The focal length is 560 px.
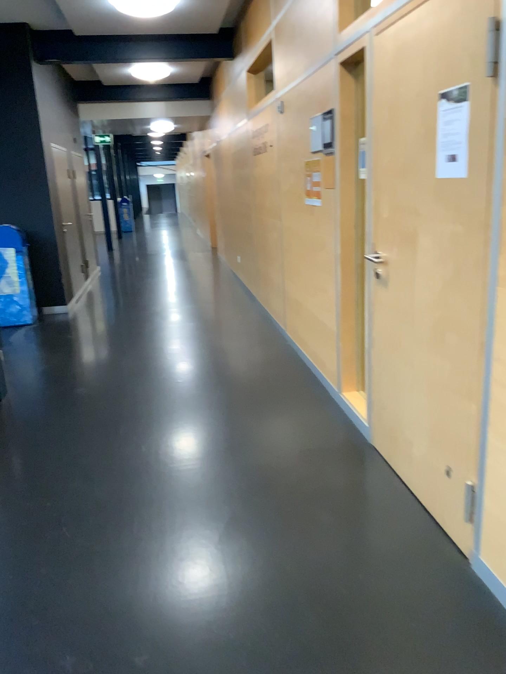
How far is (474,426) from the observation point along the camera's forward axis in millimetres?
1938

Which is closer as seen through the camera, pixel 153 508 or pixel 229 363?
pixel 153 508

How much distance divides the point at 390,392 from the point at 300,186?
1.89 meters

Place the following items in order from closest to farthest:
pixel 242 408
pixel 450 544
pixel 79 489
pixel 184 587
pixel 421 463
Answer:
pixel 184 587, pixel 450 544, pixel 421 463, pixel 79 489, pixel 242 408

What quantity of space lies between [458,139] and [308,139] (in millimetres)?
1951

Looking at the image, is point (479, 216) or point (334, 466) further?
point (334, 466)

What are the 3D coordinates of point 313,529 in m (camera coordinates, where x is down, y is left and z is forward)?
(0.84, -0.26, 2.35)

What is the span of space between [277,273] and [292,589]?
10.9ft

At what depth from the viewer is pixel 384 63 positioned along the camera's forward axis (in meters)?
2.40

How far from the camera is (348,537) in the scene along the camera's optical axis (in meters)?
2.28

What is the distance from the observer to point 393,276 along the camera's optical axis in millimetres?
2572

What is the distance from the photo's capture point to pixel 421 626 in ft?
5.93

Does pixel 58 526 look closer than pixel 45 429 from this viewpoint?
Yes

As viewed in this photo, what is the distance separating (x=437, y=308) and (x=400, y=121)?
0.80 meters

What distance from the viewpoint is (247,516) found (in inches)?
96.9

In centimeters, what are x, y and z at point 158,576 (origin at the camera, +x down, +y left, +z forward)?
(93, 35, 210)

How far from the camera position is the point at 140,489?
107 inches

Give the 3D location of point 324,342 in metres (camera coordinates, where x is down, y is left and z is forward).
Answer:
(0.09, -0.49, 3.78)

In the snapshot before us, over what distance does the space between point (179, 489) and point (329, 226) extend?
5.98 feet

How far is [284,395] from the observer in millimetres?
3785

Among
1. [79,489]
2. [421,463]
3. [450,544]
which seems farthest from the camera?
[79,489]

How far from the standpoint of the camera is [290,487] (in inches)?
105

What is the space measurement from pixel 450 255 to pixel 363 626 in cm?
130
